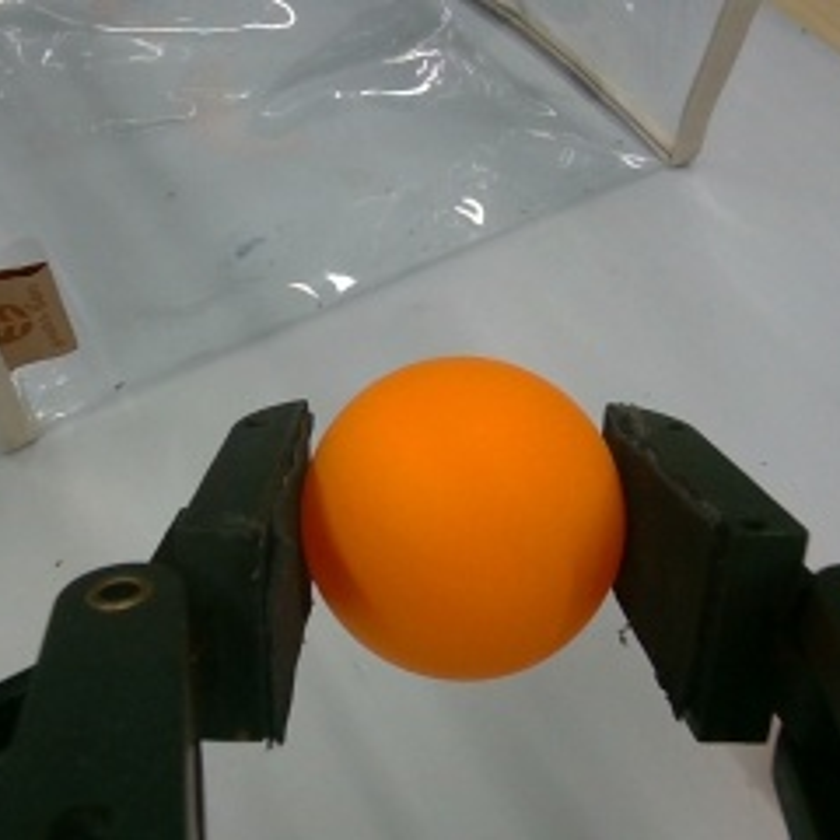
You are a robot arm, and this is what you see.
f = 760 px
Suppose scene points in front of the lens get negative z values. Which object's z is the maximum of the two, the small brown label at (x=15, y=295) or the orange ball at (x=460, y=484)?
the orange ball
If the arm must approach the small brown label at (x=15, y=295) from the side without crossing over the orange ball at (x=460, y=484) in the image, should it come from the left or right?
left
If the arms must not cross, with one working from the image's left and the other from its right, which object goes to the right arm, the orange ball at (x=460, y=484) or the small brown label at (x=15, y=295)?
the orange ball
In a depth map coloured red for near and blue for far, would the orange ball at (x=460, y=484) be bluer than the small brown label at (x=15, y=295)?
no
